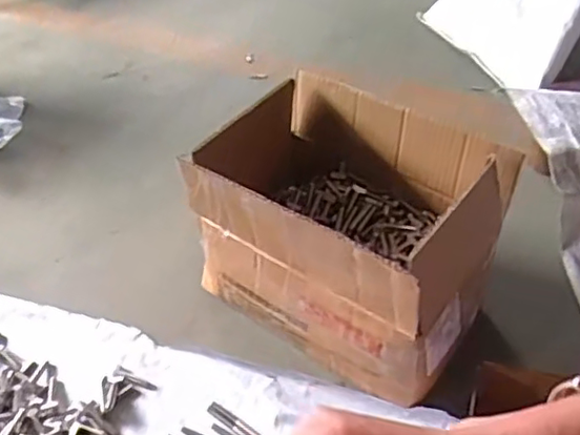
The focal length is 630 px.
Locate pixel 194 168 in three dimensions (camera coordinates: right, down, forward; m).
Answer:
(-0.114, -0.059, 0.753)

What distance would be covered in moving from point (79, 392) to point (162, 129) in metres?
0.66

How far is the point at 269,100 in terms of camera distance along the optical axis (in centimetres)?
90.8

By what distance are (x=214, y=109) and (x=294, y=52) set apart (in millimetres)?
319

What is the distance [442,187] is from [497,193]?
0.12 m

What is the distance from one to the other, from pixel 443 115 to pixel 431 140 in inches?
18.47

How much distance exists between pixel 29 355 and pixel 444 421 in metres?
0.57

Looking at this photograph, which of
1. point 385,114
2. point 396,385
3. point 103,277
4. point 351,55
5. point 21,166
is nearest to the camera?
point 396,385

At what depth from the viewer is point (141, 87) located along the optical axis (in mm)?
1403

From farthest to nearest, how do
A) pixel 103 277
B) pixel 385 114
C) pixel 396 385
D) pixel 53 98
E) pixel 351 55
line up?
pixel 351 55
pixel 53 98
pixel 103 277
pixel 385 114
pixel 396 385

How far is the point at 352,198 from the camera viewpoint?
0.93 m

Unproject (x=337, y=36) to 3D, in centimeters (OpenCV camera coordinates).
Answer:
(11.3, -43.6, 151.4)

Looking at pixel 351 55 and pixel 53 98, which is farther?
pixel 351 55

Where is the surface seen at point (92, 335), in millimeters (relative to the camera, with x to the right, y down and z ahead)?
(-290, 173, 925)

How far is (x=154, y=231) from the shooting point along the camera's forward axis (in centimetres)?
109.7

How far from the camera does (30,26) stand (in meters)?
1.64

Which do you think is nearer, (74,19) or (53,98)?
(53,98)

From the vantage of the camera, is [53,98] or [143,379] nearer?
[143,379]

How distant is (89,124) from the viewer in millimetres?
1320

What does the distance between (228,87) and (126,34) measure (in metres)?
0.35

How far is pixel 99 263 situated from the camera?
3.347 ft

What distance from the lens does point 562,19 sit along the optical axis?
137.4 centimetres

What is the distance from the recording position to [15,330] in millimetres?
931
